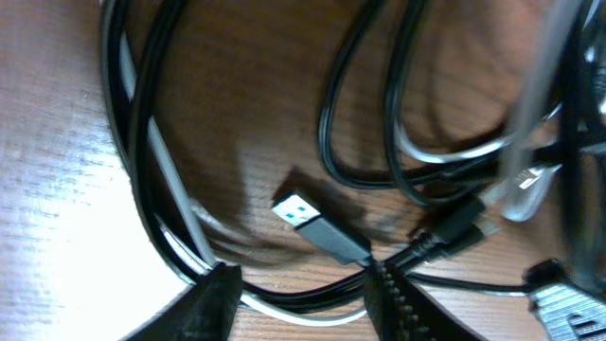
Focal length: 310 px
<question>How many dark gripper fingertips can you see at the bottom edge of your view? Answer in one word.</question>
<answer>Two</answer>
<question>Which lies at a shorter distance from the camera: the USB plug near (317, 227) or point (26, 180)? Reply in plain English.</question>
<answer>Point (26, 180) is closer.</answer>
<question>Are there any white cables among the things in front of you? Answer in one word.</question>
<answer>Yes</answer>
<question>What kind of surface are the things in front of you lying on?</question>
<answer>A brown wooden surface</answer>
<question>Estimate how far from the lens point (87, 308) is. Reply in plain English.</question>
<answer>Looks like 10.7cm.</answer>
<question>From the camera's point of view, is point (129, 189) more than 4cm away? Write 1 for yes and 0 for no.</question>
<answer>1</answer>
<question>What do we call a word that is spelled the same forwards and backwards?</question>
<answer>A word that reads the same in both directions is called a palindrome.</answer>
